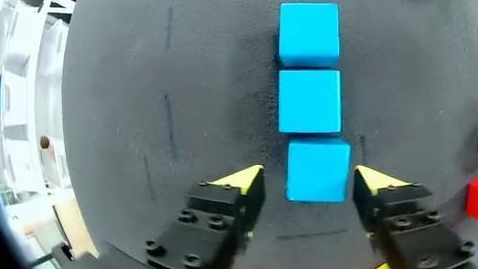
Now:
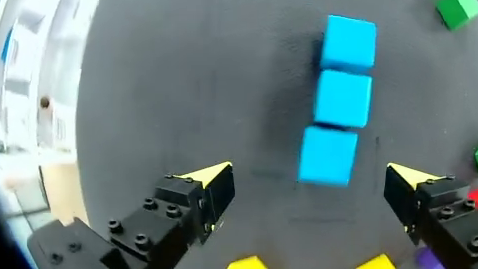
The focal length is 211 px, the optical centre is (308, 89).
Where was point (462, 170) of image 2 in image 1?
[467, 155]
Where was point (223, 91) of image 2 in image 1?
[188, 105]
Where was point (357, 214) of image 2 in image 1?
[352, 220]
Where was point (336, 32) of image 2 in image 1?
[291, 22]
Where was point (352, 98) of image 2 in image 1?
[319, 95]
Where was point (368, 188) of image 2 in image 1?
hidden
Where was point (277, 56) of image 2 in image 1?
[237, 58]
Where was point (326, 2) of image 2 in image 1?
out of view
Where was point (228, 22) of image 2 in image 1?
[185, 31]
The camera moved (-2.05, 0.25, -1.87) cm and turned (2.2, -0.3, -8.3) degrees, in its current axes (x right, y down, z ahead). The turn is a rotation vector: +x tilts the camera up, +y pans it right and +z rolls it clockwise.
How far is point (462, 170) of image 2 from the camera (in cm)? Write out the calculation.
Match in image 1: (467, 155)
Lens distortion: too large to triangulate
Depth: about 14.5 cm
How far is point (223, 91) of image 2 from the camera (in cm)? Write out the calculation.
Match in image 1: (188, 105)
Lens distortion: too large to triangulate
Depth: about 14.9 cm
